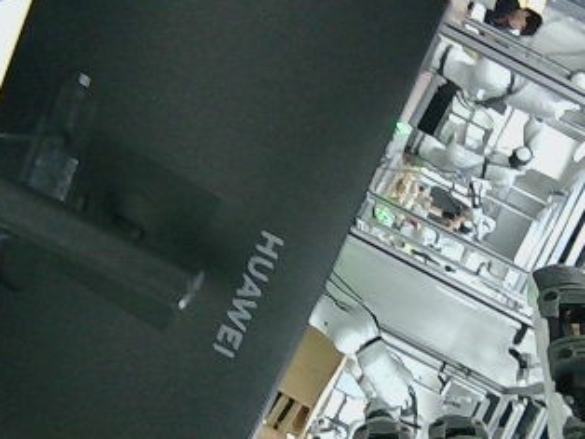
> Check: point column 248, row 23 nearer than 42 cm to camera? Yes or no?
no
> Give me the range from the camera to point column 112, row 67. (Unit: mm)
675
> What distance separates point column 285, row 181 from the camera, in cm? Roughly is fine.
64
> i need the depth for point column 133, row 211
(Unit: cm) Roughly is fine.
68
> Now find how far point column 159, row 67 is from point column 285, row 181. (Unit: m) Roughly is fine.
0.13
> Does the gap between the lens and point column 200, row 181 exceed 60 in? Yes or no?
no
